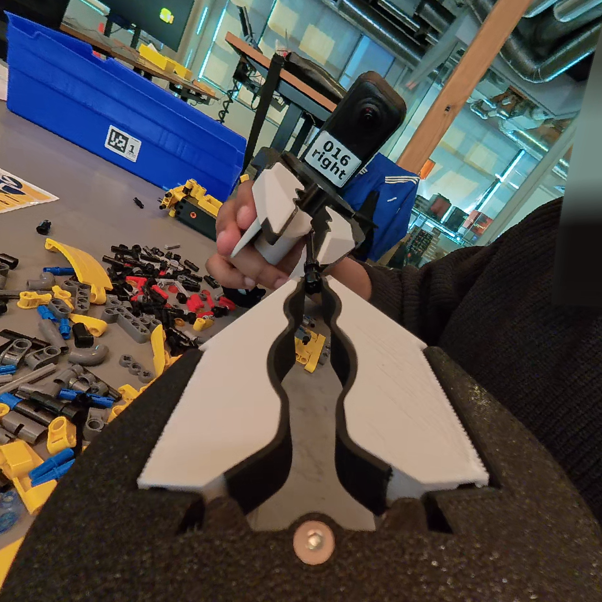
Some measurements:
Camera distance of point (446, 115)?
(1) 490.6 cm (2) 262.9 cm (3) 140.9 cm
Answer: 2
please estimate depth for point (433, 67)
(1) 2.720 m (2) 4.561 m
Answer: 2
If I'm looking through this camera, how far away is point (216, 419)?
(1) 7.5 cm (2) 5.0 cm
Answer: 1
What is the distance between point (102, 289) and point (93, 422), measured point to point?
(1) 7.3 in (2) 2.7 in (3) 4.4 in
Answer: 3
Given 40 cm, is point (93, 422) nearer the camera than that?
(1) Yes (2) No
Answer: 1
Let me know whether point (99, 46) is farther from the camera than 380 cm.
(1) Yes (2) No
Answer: 2
